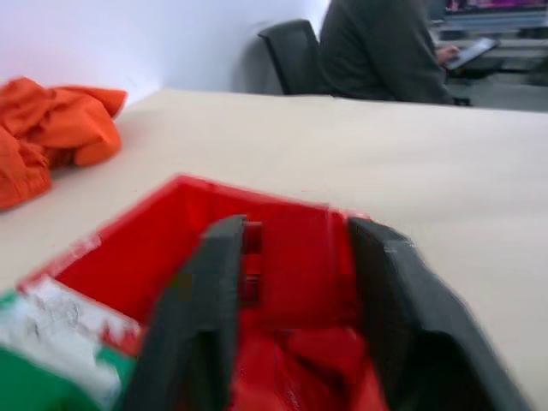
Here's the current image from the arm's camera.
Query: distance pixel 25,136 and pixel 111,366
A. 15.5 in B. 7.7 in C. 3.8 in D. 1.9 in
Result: A.
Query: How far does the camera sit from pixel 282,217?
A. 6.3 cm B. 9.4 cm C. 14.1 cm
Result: B.
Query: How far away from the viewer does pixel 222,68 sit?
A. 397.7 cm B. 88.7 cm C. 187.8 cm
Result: B.
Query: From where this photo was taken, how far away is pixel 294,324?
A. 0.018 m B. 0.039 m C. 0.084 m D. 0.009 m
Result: C.
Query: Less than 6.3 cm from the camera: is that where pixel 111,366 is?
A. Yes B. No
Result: B.
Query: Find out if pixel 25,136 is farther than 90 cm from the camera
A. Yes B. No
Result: B.
